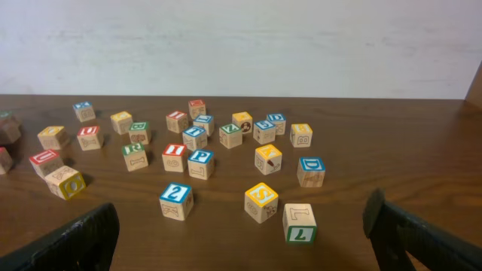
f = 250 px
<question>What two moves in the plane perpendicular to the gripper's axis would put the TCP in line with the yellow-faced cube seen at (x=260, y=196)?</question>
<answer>Right 0.9 inches; down 4.3 inches.</answer>
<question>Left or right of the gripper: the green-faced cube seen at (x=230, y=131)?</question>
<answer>Left.</answer>
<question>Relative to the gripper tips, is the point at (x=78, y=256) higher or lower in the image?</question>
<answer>Lower.</answer>
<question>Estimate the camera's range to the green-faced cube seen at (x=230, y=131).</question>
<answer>Approx. 16.2 inches.</answer>
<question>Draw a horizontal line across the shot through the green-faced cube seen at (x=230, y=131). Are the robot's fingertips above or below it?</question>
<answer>Below.</answer>
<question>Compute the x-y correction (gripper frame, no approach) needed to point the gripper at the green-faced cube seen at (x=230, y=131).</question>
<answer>Left 0.7 inches; down 3.7 inches.</answer>
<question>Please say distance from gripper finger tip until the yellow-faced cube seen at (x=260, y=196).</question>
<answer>Approx. 7.6 inches.</answer>
